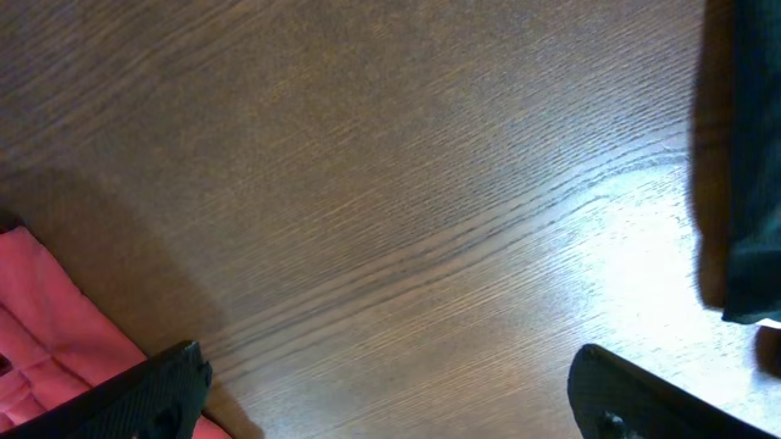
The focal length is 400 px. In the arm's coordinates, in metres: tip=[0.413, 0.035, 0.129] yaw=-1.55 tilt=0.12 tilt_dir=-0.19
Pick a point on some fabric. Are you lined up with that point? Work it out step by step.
Fabric: at (66, 349)
Where the gripper would land: (382, 206)
Error right in the picture ≈ -0.168 m
Error up in the picture ≈ -0.070 m
Picture right, in the arm's axes = (cos(yaw), sin(yaw)) = (cos(-1.55), sin(-1.55)) = (0.021, -1.000)
Picture up, in the arm's axes = (-sin(yaw), cos(yaw)) = (1.000, 0.021)
Move = error right * picture right + error up * picture up = -0.168 * (0.021, -1.000) + (-0.070) * (1.000, 0.021) = (-0.074, 0.167) m
Target = tip + move = (0.413, 0.035) + (-0.074, 0.167) = (0.339, 0.202) m
Distance to move = sqrt((-0.074)^2 + 0.167^2) = 0.183 m
Lined up (within 0.02 m)? 0.183 >= 0.02, so no
